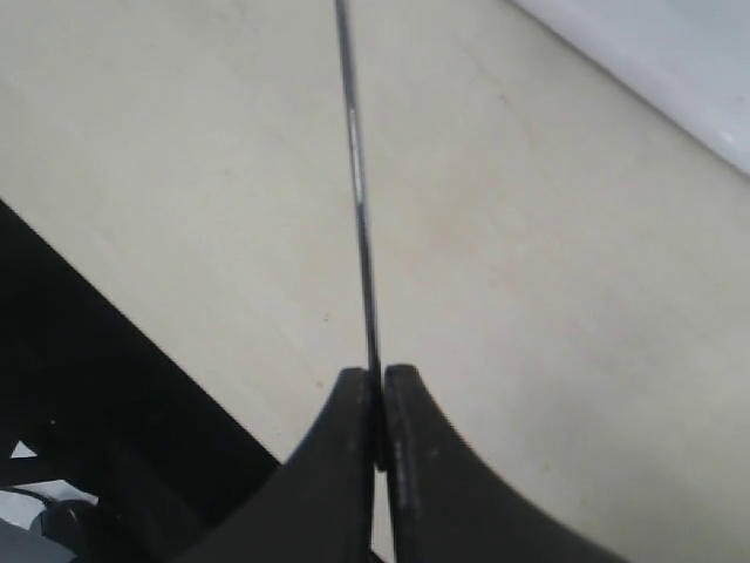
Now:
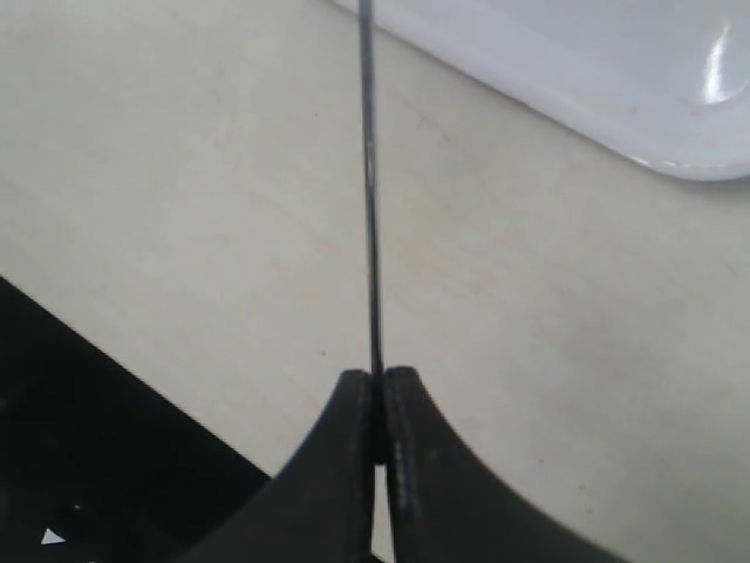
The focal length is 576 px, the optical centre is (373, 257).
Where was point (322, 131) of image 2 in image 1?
[359, 69]
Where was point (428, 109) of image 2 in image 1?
[488, 60]
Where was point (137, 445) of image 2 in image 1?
[119, 373]
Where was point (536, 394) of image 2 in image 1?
[555, 396]
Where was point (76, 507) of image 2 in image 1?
[52, 422]
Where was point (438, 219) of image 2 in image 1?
[479, 191]
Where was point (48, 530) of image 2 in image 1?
[20, 443]
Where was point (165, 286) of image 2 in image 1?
[161, 219]
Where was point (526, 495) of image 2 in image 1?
[526, 495]
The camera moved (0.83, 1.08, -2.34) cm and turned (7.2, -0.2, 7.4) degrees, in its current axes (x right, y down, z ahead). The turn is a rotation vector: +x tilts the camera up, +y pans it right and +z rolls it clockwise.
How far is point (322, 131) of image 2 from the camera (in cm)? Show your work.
Same point in image 1: (359, 69)
Lens distortion: small
Corrected for the turn = (359, 69) rotated by (-7.2, 0.2, -7.4) degrees = (343, 149)
Parallax in x = 343 − 322 = 21 px
Pixels from centre = 343 − 373 = -30 px
Depth = (focal length × move right − pixels from centre × move ahead) / parallax = (576 × 0.83 − (-30) × (-2.34)) / 21 = (478.08 − 70.2) / 21 = 407.88 / 21 = 19.4 cm
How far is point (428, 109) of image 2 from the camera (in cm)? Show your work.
Same point in image 1: (488, 60)
Lens distortion: small
Corrected for the turn = (488, 60) rotated by (-7.2, 0.2, -7.4) degrees = (465, 125)
Parallax in x = 465 − 428 = 37 px
Pixels from centre = 465 − 373 = 92 px
Depth = (focal length × move right − pixels from centre × move ahead) / parallax = (576 × 0.83 − 92 × (-2.34)) / 37 = (478.08 − (-215.28)) / 37 = 693.36 / 37 = 18.7 cm
